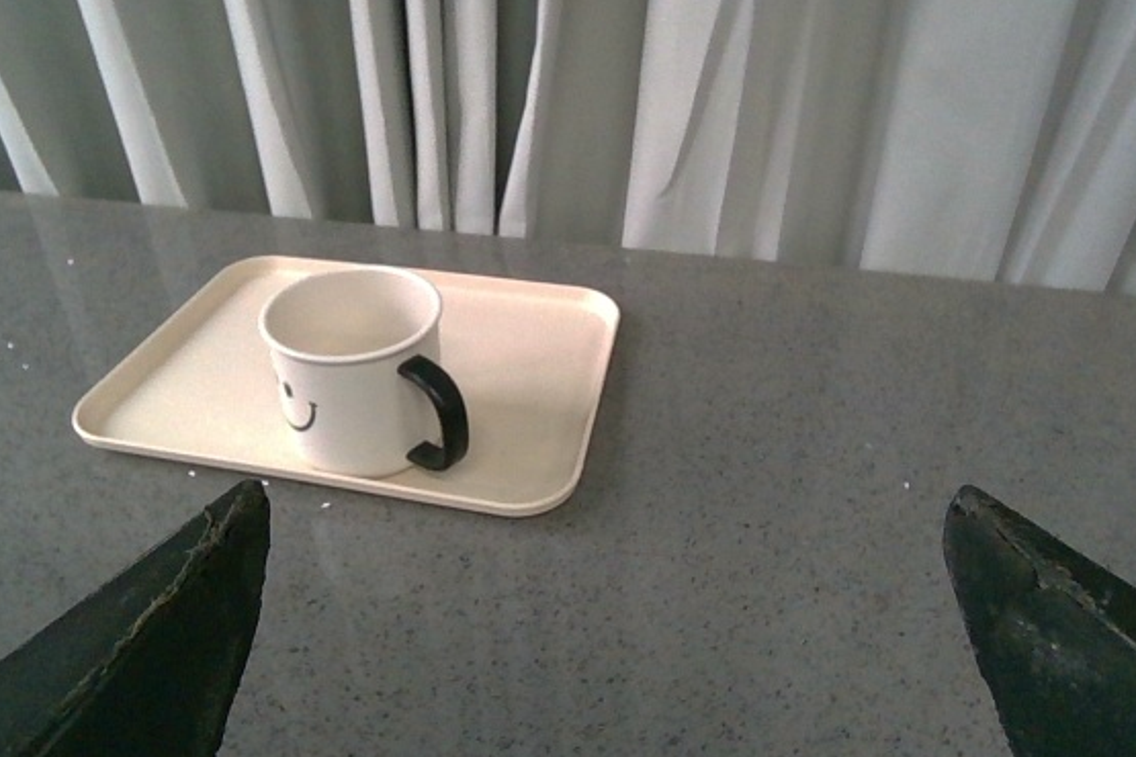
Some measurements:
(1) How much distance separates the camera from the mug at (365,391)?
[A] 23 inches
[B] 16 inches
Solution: B
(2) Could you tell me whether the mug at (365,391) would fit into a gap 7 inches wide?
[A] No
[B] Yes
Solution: B
